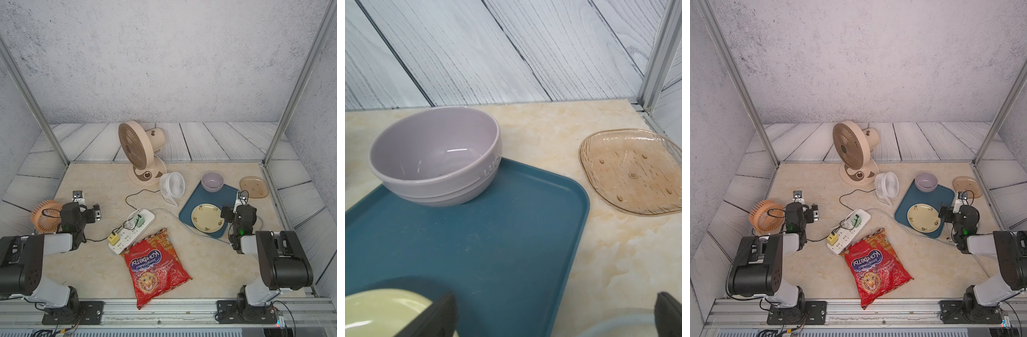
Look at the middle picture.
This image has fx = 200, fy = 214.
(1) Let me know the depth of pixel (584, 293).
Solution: roughly 154mm
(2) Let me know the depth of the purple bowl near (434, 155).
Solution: roughly 276mm
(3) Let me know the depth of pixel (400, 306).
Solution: roughly 153mm
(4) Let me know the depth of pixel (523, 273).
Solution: roughly 171mm
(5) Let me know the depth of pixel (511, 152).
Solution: roughly 292mm
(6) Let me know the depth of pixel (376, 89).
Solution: roughly 431mm
